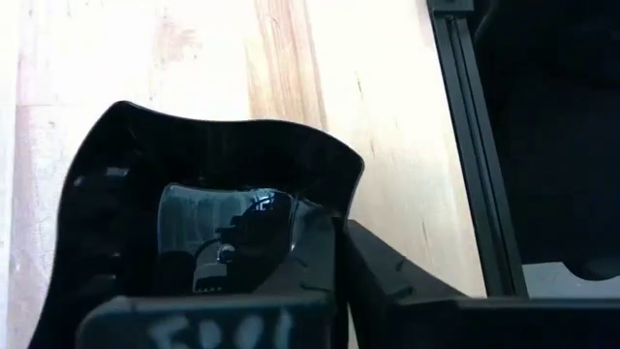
**Question:** is point 364,297 nearer to camera compared to point 149,94
Reply YES or NO.
**Answer:** YES.

**Question:** Would you say point 447,121 or point 589,220 is farther from the camera?
**Answer:** point 589,220

**Question:** what depth is point 379,301 at
(Unit: inches)
**Answer:** 2.6

**Question:** Which one is less deep in the scene, point 71,16 or point 304,262?
**Answer:** point 304,262

**Question:** Between point 364,297 and point 304,262, what's the distance? (Unit: inches)
**Answer:** 0.7

